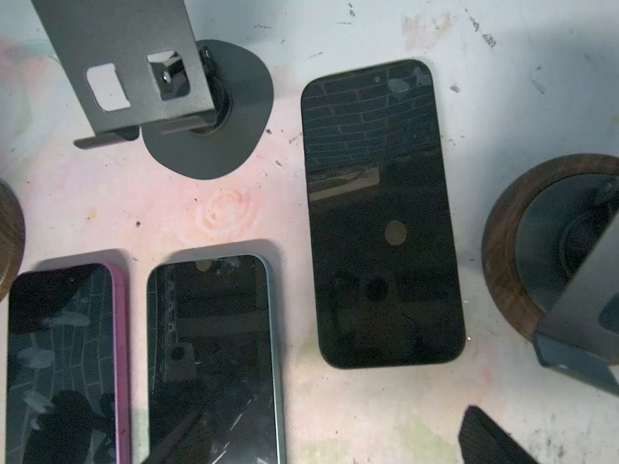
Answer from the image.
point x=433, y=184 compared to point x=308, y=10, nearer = point x=433, y=184
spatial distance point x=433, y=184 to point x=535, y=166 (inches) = 2.1
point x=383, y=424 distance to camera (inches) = 5.6
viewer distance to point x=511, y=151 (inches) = 6.0
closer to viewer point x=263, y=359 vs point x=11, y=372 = point x=263, y=359
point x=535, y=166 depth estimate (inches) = 5.8
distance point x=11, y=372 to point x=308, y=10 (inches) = 10.5
